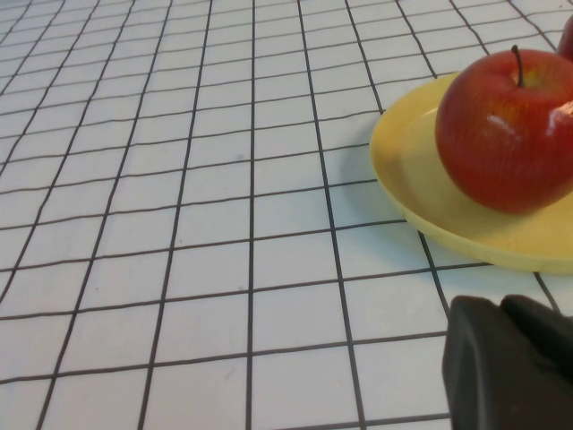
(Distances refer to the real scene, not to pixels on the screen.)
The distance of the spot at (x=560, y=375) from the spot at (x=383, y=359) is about 177 mm.
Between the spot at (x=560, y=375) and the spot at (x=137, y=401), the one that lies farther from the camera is the spot at (x=137, y=401).
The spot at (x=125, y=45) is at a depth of 567 mm.
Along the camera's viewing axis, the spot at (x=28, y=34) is 631 mm out.
